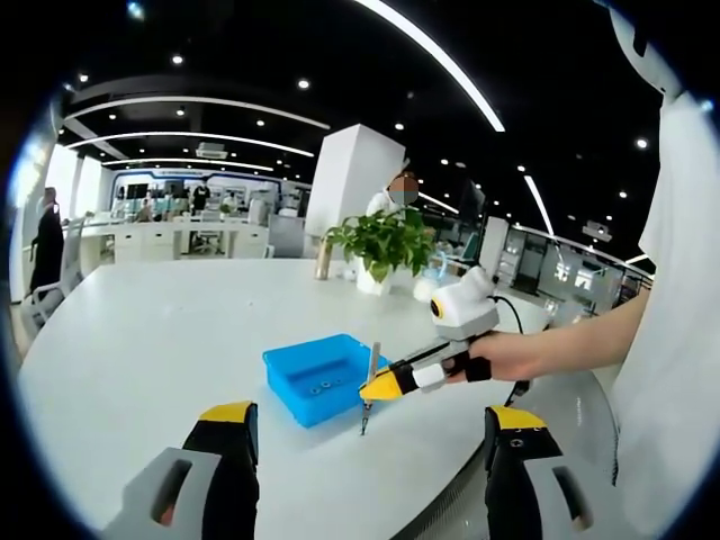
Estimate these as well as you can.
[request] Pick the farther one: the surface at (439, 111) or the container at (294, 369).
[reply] The surface at (439, 111).
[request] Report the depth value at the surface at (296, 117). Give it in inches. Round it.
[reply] ~111 in.
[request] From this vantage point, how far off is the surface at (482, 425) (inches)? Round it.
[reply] ~12 in.
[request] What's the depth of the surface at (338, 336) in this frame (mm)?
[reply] ~417 mm.
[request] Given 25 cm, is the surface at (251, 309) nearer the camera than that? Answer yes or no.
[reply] No.
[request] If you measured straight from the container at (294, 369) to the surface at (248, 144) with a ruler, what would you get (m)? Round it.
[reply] ~5.49 m.
